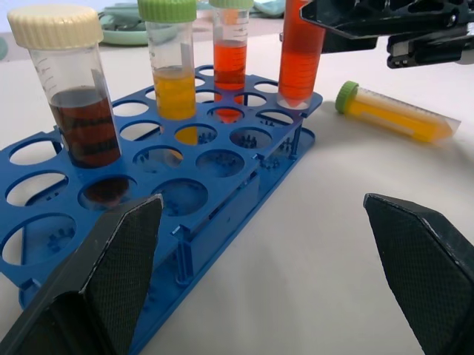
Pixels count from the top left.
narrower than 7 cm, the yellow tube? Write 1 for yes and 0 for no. 1
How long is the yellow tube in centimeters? about 11.4 cm
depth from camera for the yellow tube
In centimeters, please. about 29.3 cm
